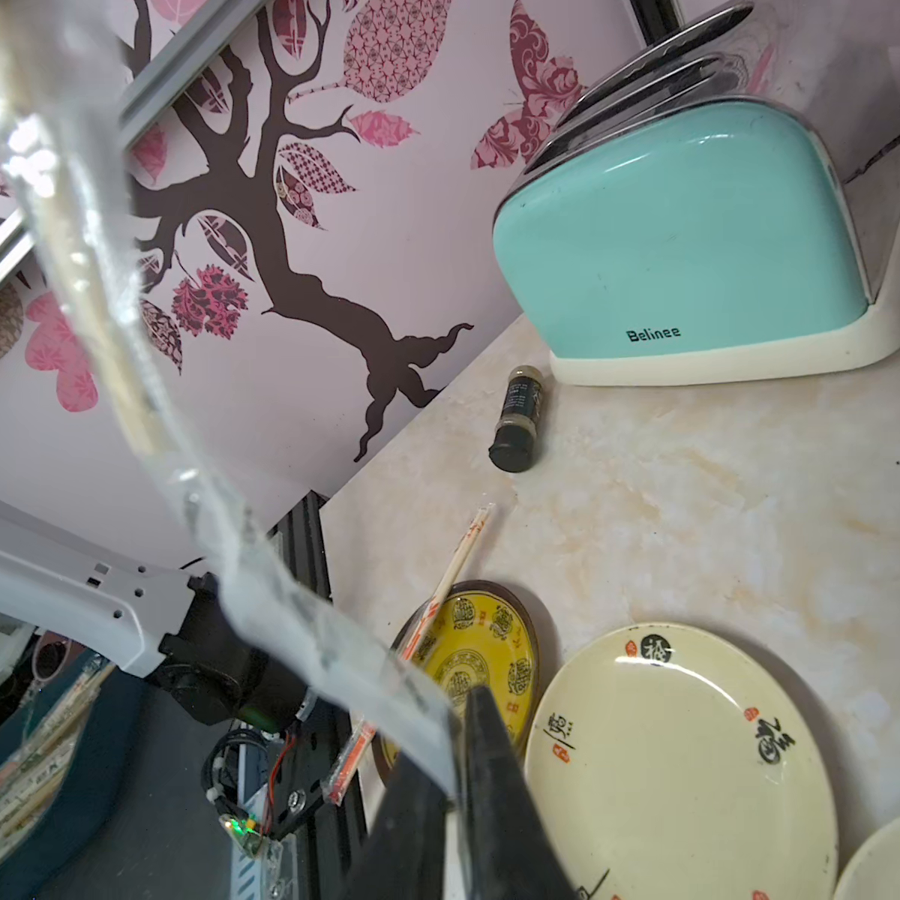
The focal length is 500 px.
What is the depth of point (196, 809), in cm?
47.8
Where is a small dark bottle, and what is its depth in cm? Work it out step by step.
Pixel: (518, 415)
Endpoints: (508, 472), (537, 369)
Size in pixels = sqrt((537 - 508)^2 + (472 - 369)^2) = 107 px
Real size: about 11.4 cm
Depth = focal length * real size / size in pixels = 500 * 11.4 / 107 = 53.3 cm
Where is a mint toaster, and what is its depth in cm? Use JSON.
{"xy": [688, 250], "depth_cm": 33.2}
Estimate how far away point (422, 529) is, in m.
0.537
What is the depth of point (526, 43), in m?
0.616
